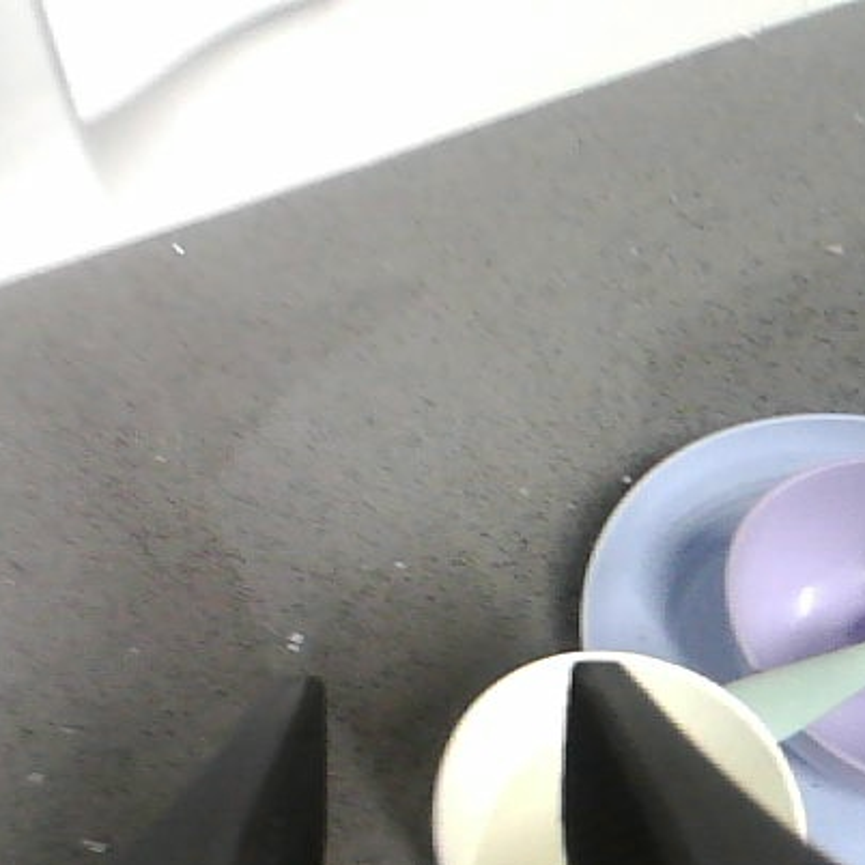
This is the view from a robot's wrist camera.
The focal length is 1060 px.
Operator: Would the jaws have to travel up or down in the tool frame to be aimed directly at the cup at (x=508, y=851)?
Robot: down
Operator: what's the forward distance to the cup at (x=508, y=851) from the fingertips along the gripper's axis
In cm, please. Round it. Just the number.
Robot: 14
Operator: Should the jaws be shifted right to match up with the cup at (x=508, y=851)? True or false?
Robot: True
